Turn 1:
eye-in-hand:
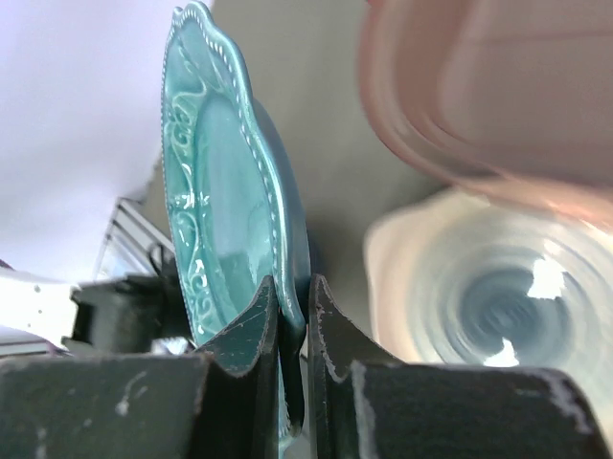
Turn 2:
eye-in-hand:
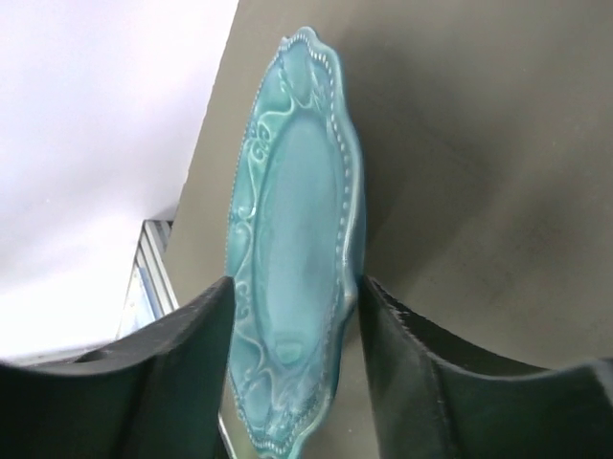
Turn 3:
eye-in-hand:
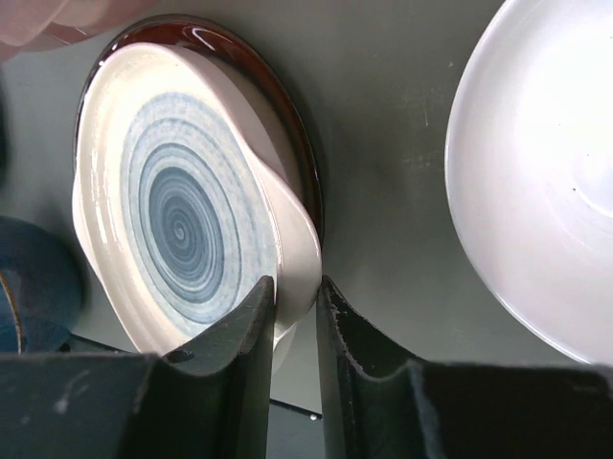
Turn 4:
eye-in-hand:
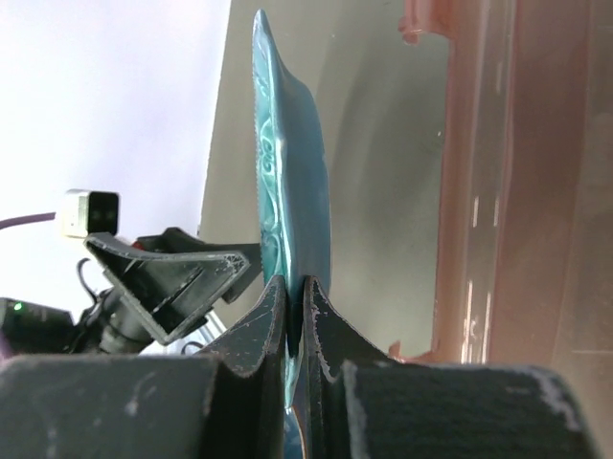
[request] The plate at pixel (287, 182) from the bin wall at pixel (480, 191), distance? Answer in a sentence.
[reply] Measured point to point, the plate at pixel (287, 182) and the bin wall at pixel (480, 191) are 93 millimeters apart.
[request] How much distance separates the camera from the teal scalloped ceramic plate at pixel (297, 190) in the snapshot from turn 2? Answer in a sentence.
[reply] The z-distance from the camera to the teal scalloped ceramic plate at pixel (297, 190) in the snapshot from turn 2 is 199 millimeters.
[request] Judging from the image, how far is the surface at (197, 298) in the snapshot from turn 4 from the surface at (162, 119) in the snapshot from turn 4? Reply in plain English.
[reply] Straight-line distance, the surface at (197, 298) in the snapshot from turn 4 to the surface at (162, 119) in the snapshot from turn 4: 385 millimeters.
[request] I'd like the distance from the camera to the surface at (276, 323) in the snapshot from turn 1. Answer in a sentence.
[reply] The surface at (276, 323) in the snapshot from turn 1 is at a depth of 97 millimeters.
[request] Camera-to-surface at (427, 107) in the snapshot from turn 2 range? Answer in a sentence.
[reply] Measured from the camera, the surface at (427, 107) in the snapshot from turn 2 is 169 millimeters away.
